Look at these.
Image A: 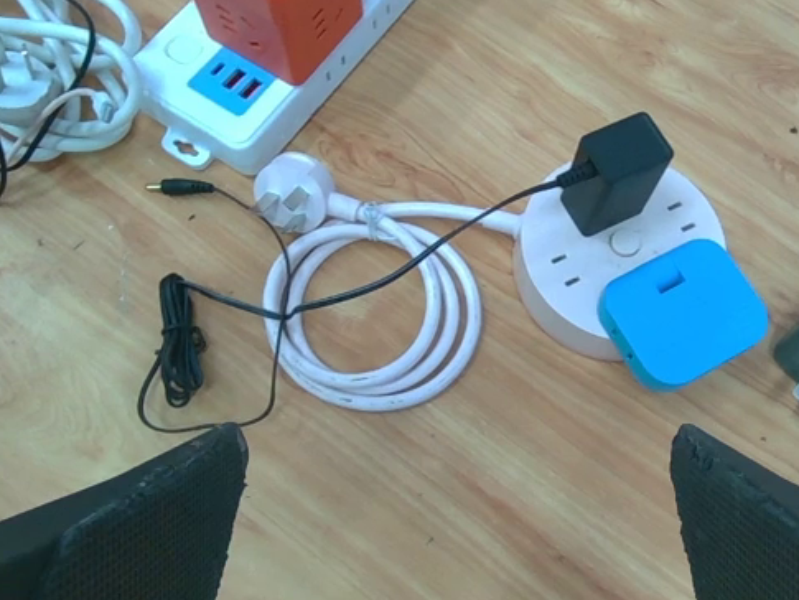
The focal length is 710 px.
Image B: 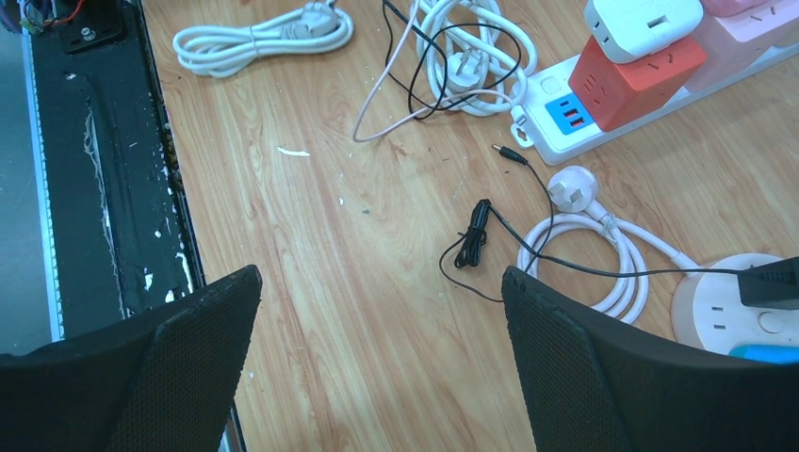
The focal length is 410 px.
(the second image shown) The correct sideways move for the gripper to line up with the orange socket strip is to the right.
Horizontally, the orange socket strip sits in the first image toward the left.
